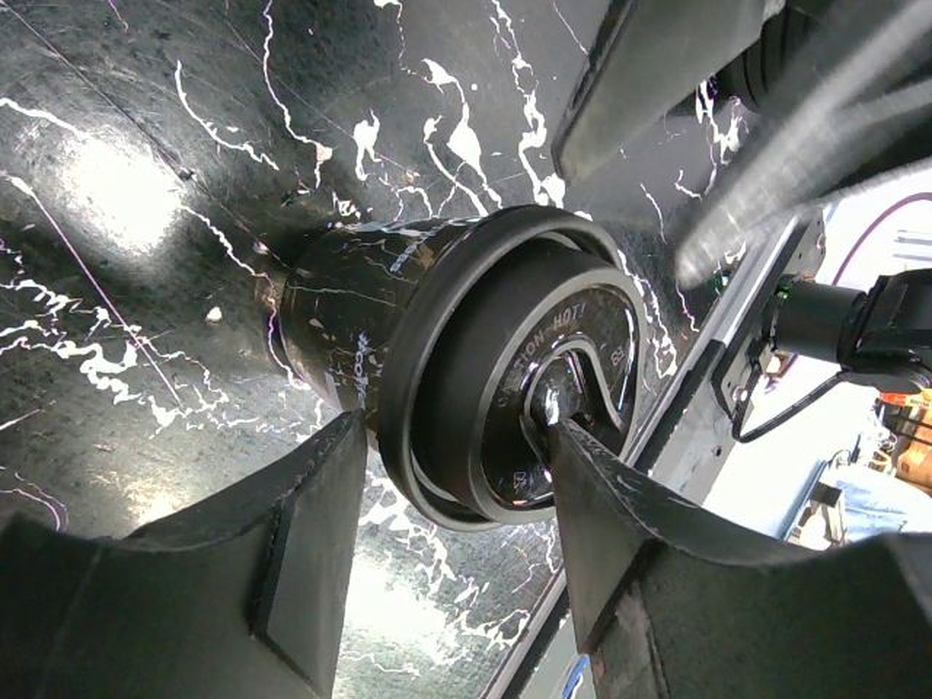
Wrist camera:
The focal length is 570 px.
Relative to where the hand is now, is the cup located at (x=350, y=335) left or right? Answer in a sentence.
Compared with the jaws, the cup located at (x=350, y=335) is off to the left.
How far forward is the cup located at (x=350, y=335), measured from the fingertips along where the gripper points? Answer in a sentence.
Depth-wise, along the approach, the cup located at (x=350, y=335) lies in front of the fingers by 0.019 metres.
